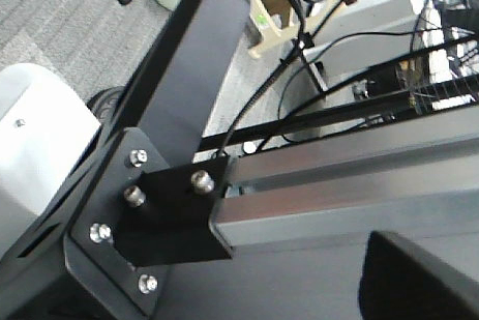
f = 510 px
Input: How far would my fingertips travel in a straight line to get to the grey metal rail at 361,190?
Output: Roughly 3.7 inches.
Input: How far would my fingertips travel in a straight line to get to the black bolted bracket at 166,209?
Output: Roughly 4.6 inches.
